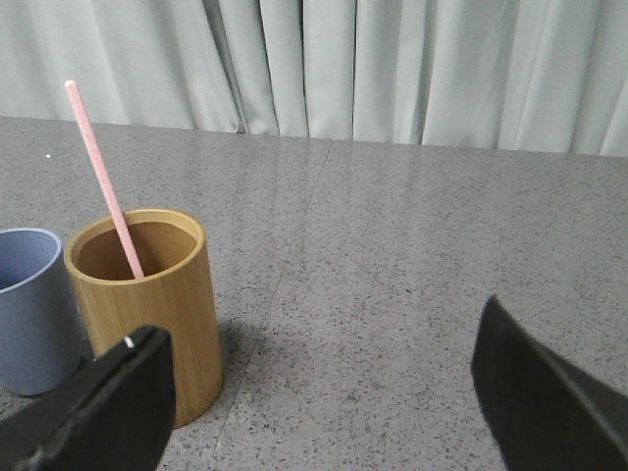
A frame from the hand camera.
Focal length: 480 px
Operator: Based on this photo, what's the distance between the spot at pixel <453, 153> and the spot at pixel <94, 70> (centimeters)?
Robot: 59.0 cm.
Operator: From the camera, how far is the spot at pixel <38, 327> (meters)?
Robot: 0.323 m.
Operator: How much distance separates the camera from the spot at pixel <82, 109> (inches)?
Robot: 10.9 in.
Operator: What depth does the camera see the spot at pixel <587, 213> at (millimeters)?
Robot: 577 mm.
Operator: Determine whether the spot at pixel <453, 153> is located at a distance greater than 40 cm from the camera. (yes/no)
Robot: Yes.
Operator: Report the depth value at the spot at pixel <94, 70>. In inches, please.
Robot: 31.4 in.
